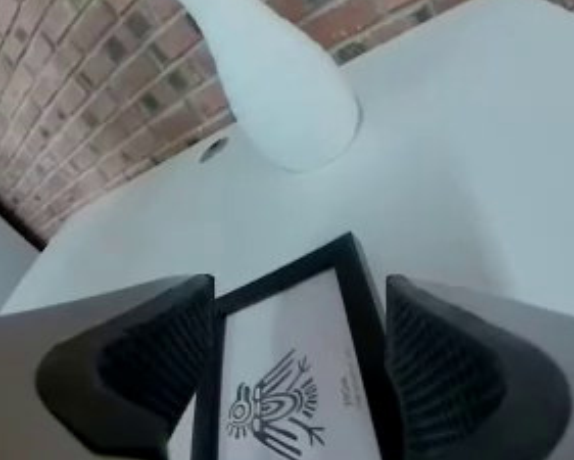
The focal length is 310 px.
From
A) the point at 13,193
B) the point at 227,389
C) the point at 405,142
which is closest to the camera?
the point at 227,389

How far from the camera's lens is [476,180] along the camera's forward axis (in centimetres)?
18.2

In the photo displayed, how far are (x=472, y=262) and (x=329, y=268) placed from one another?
0.267 ft

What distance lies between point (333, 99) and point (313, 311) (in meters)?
0.16

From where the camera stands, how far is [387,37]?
37.5 cm

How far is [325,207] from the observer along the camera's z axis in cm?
25.9

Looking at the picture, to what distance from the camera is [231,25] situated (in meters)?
0.19

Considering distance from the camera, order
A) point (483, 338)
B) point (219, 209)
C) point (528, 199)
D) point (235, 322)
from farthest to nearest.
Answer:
point (219, 209) > point (235, 322) > point (528, 199) > point (483, 338)

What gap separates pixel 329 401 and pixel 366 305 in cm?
4.9

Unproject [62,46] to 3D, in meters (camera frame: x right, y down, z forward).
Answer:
(-0.461, -0.331, 0.462)

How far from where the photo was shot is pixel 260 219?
307mm

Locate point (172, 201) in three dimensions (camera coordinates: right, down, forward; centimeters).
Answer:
(-17.7, -3.8, 47.0)

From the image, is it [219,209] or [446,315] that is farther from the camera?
[219,209]

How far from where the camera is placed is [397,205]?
0.21 meters

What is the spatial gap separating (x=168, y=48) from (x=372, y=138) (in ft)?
1.30

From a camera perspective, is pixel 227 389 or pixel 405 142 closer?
pixel 227 389

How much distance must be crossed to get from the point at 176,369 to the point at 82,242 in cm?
70.2

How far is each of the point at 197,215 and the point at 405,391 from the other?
0.34 m

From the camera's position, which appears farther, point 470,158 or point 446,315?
point 470,158

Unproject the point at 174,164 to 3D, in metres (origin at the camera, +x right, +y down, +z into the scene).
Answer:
(-0.226, -0.122, 0.595)

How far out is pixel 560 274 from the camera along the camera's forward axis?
0.13 meters

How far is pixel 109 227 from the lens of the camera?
1.936ft

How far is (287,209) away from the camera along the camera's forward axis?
0.950 ft
